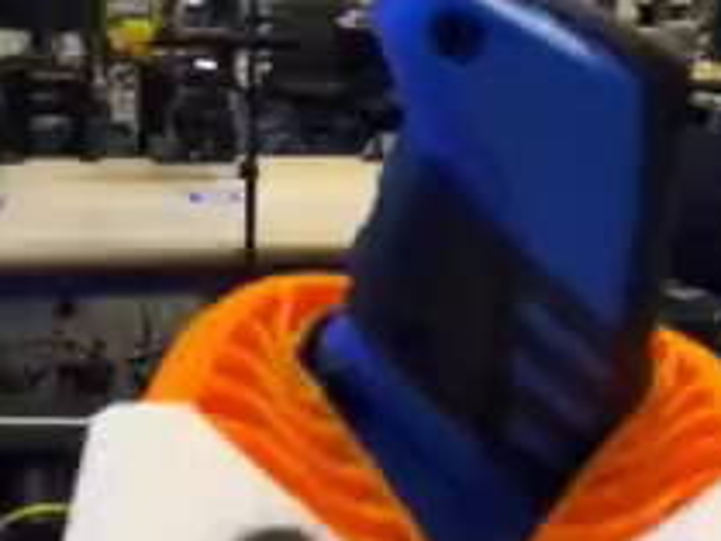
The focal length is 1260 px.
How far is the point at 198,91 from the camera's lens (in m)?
4.066

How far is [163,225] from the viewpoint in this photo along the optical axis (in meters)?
2.225

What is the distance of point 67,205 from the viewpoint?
234.6cm

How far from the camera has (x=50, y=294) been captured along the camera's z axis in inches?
80.97

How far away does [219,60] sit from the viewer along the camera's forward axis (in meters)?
4.303
